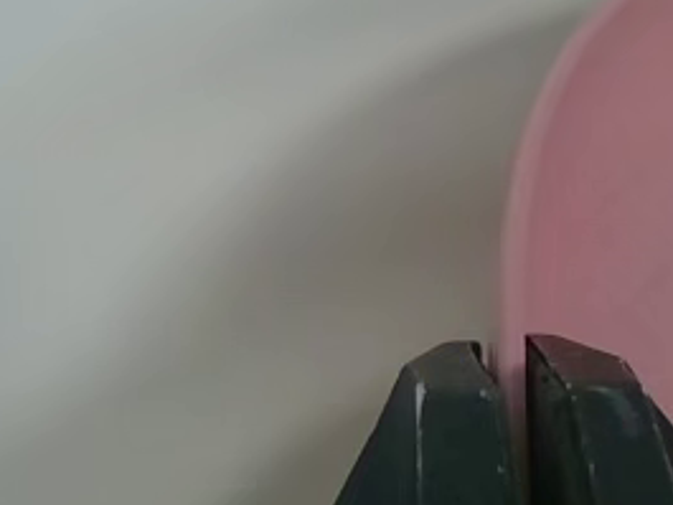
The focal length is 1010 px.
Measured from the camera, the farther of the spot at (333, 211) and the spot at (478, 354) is the spot at (333, 211).
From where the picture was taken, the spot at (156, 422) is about 15.1 cm away.
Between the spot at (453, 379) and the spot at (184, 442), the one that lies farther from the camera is the spot at (184, 442).
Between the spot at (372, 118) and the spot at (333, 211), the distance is 1.9 cm.
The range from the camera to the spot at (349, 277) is 15.7 cm.
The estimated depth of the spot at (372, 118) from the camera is 16.9 cm.
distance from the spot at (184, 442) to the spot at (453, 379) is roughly 7.6 cm
